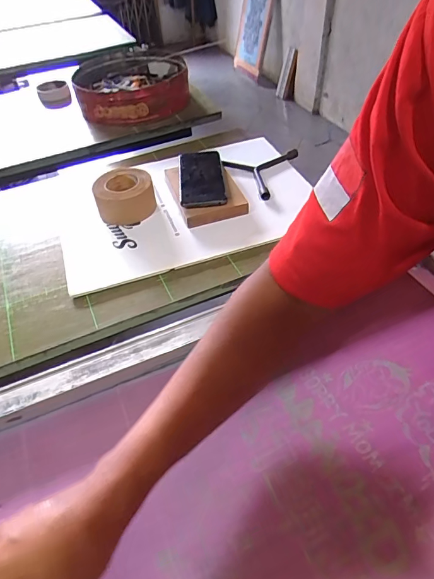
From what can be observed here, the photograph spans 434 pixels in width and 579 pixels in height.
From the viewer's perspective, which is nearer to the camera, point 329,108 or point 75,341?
point 75,341

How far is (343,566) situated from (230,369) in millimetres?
182

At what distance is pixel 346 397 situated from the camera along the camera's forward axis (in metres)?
0.425

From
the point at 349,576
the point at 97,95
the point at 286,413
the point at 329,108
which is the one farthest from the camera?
the point at 329,108

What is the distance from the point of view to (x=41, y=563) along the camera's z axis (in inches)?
10.47

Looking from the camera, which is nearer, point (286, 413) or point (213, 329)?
point (213, 329)

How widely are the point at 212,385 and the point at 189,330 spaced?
13.7 cm

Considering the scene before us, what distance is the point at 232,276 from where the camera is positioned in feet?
1.825

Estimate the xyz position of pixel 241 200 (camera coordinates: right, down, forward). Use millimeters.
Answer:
(37, -137, 622)

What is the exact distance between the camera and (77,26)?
4.919 feet

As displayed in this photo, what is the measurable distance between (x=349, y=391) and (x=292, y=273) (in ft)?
0.540

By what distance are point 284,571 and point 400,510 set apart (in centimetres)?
11.3

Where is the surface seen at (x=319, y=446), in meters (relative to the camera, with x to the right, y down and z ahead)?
(0.100, 0.153, 0.393)

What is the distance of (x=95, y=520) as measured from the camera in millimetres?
286

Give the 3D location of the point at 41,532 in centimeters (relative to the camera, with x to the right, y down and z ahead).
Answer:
(-12.0, 16.6, 27.6)

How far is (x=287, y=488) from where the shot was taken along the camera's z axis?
1.206ft

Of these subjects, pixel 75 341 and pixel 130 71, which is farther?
pixel 130 71

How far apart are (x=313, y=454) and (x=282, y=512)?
0.200ft

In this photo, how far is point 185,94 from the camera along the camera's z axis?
2.952ft

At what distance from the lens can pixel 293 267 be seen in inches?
13.74

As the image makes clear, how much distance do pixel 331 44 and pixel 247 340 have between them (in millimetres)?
2375

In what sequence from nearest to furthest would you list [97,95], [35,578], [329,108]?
[35,578], [97,95], [329,108]

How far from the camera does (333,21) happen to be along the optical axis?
2123 mm
